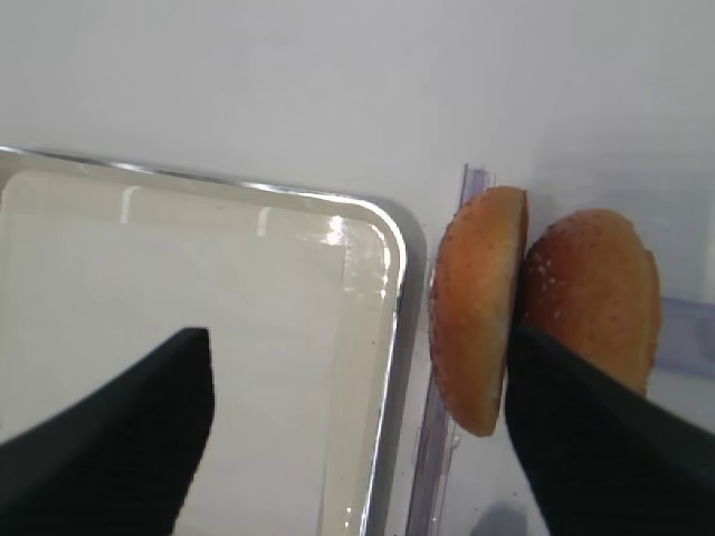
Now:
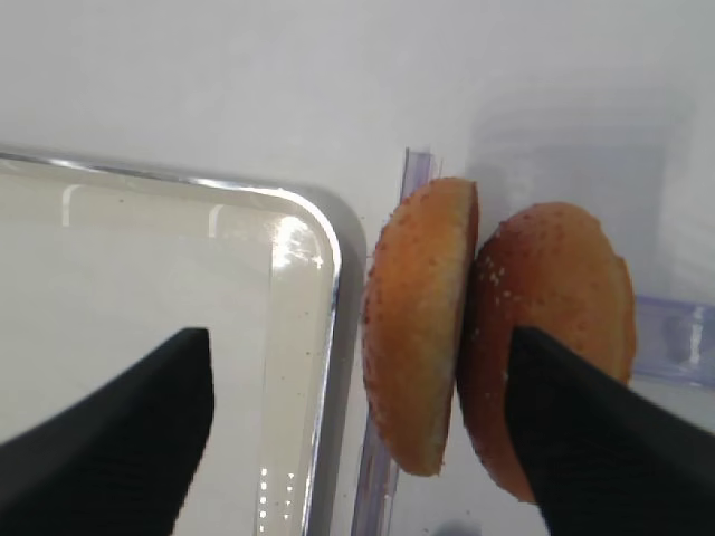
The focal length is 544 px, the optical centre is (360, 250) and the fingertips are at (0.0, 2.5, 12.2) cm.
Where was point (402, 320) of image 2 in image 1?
[465, 294]
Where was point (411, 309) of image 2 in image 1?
[473, 285]
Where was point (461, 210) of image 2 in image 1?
[514, 209]
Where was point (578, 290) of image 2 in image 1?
[612, 275]
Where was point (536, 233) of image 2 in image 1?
[578, 232]
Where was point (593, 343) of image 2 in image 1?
[625, 317]
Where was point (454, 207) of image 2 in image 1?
[508, 206]
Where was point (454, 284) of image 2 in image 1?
[509, 265]
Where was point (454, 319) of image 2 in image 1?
[509, 293]
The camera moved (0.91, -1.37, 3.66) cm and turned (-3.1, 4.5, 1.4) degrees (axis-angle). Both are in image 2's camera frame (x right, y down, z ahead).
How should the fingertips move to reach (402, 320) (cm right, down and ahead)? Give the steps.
In image 1: (465, 294)
Lens distortion: small
Corrected for the turn = (465, 294) rotated by (3.1, -4.5, -1.4) degrees = (422, 262)
Shift in y = 262 - 320 = -58 px
Pixels from centre = 262 - 250 = 12 px
Depth = (focal length * move down - pixels from centre * move ahead) / shift = (544 * (-1.37) - 12 * 3.66) / (-58) = (-745.28 - 43.92) / (-58) = -789.2 / (-58) = 13.6 cm
Right of the camera = (x - centre x) * depth / focal length = (402 - 360) * 13.6 / 544 = 1.0 cm
Down from the camera = (y - centre y) * depth / focal length = (320 - 250) * 13.6 / 544 = 1.8 cm
From the fingertips = (right, down, depth) - fingertips = (1.0, 1.8, 13.6) - (0.0, 2.5, 12.2) = (1.0, -0.7, 1.4) cm
If I closed now, would that point be between the fingertips? no
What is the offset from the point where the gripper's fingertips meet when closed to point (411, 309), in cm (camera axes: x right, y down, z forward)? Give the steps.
In image 1: (473, 285)
Lens distortion: small
Corrected for the turn = (473, 285) rotated by (3.1, -4.5, -1.4) degrees = (429, 253)
Shift in y = 253 - 309 = -56 px
Pixels from centre = 253 - 250 = 3 px
Depth = (focal length * move down - pixels from centre * move ahead) / shift = (544 * (-1.37) - 3 * 3.66) / (-56) = (-745.28 - 10.98) / (-56) = -756.26 / (-56) = 13.5 cm
Right of the camera = (x - centre x) * depth / focal length = (411 - 360) * 13.5 / 544 = 1.3 cm
Down from the camera = (y - centre y) * depth / focal length = (309 - 250) * 13.5 / 544 = 1.5 cm
From the fingertips = (right, down, depth) - fingertips = (1.3, 1.5, 13.5) - (0.0, 2.5, 12.2) = (1.3, -1.0, 1.3) cm
If I closed now, would that point be between the fingertips? no
